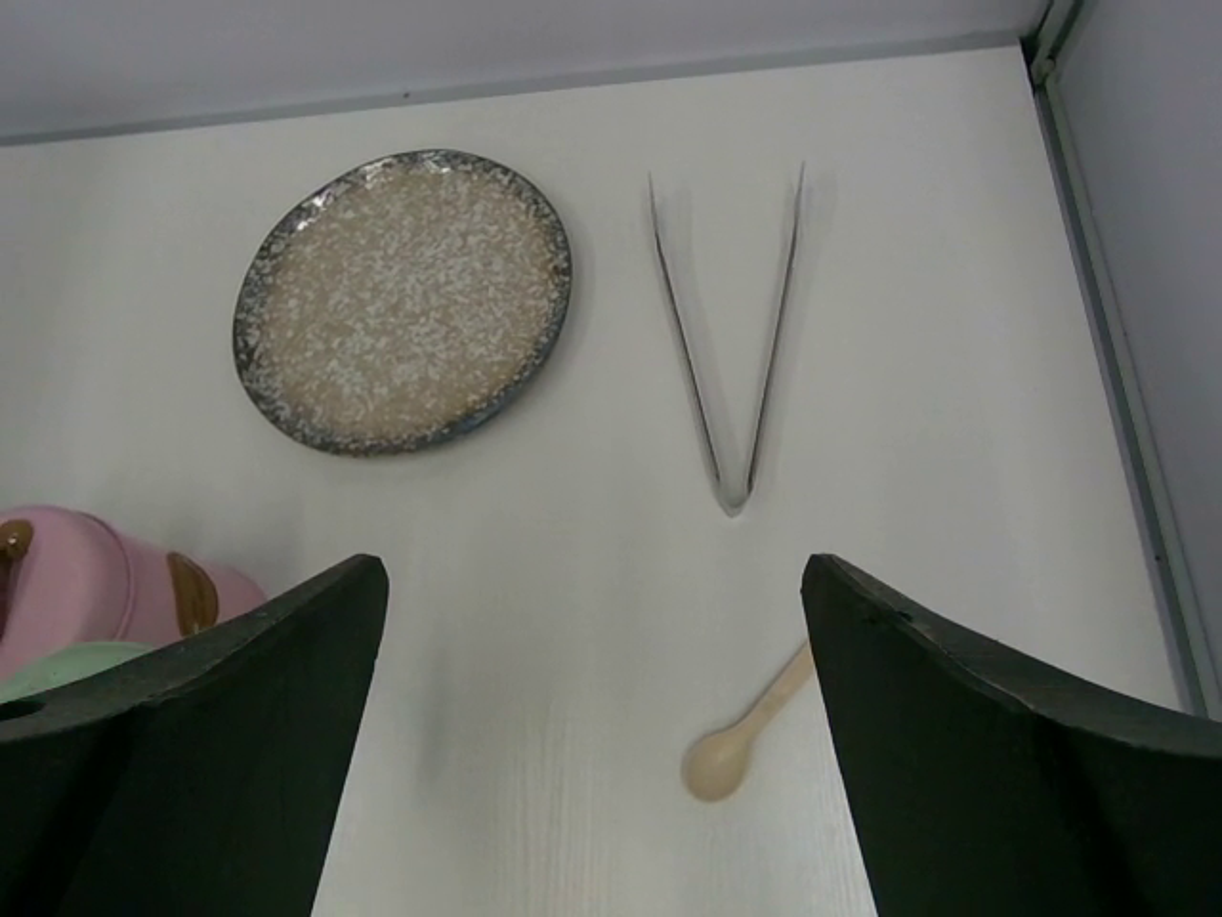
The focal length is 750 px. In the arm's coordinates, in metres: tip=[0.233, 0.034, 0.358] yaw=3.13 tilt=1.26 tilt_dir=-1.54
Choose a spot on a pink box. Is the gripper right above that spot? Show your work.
Pink box: at (86, 581)
Where the gripper would land: (673, 705)
Gap right in the image: about -0.284 m
Gap up in the image: about 0.048 m
Image right, in the arm's axes = (cos(yaw), sin(yaw)) = (cos(3.13), sin(3.13)) = (-1.000, 0.012)
Image up, in the arm's axes = (-sin(yaw), cos(yaw)) = (-0.012, -1.000)
Move = gap right * image right + gap up * image up = -0.284 * (-1.000, 0.012) + 0.048 * (-0.012, -1.000) = (0.283, -0.051) m
Goal = tip + move = (0.233, 0.034) + (0.283, -0.051) = (0.516, -0.017) m
Distance to move = sqrt(0.283^2 + (-0.051)^2) = 0.288 m
Lined up (within 0.02 m)? 0.288 >= 0.02, so no
